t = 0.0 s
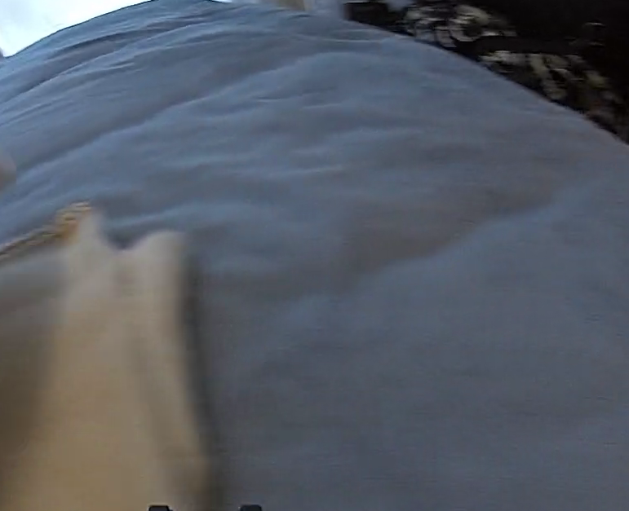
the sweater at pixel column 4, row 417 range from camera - 202 mm.
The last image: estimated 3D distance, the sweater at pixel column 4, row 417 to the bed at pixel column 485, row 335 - 244 mm.
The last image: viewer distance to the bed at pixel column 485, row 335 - 240 mm.
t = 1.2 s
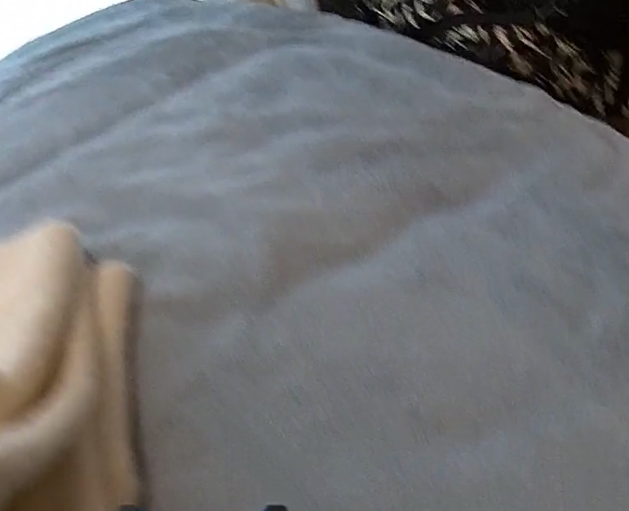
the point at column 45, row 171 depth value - 475 mm.
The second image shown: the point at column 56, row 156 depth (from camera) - 498 mm.
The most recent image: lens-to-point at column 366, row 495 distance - 186 mm.
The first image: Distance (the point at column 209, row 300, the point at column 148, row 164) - 202 mm.
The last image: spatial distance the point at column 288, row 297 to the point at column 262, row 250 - 45 mm.
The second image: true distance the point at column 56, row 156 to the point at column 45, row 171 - 31 mm.
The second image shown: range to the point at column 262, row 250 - 312 mm.
